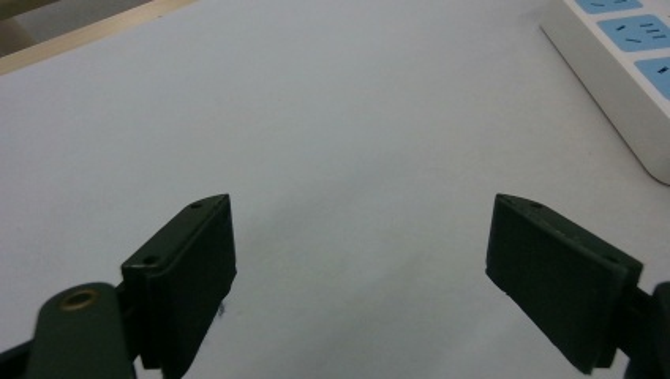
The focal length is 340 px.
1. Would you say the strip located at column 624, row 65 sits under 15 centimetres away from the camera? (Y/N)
N
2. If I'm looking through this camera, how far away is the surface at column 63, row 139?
24.5 centimetres
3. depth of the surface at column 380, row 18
30.0 centimetres
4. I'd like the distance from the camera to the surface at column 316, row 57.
27.5 centimetres
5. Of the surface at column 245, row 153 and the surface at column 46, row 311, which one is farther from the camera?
the surface at column 245, row 153
